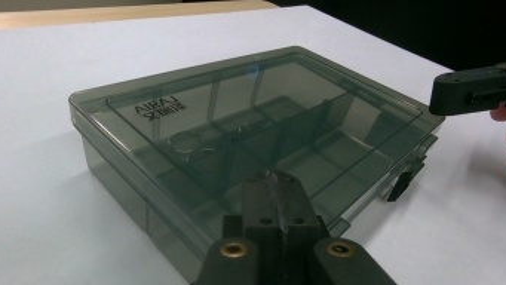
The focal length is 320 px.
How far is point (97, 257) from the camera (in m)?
0.15
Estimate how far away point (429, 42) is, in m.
0.82
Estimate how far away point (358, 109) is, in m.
0.26
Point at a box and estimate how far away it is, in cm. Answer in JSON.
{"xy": [290, 97], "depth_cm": 29.9}
